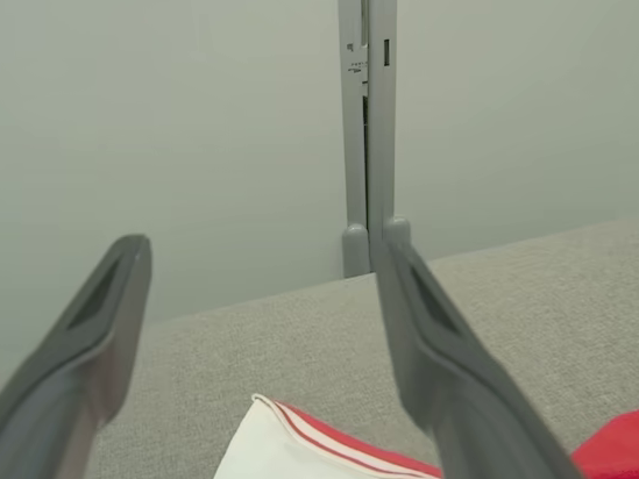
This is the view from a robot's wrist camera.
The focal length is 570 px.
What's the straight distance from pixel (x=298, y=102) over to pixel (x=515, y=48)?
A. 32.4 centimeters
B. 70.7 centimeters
A.
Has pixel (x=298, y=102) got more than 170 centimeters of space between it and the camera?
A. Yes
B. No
B.
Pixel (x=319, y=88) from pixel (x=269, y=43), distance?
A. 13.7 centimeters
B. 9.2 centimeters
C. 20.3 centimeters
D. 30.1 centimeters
B.
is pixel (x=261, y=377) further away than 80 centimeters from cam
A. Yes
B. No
B.
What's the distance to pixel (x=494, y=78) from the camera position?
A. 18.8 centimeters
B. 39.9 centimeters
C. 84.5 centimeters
C.
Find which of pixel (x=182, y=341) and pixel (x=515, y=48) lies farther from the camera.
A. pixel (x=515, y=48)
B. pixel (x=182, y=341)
A.
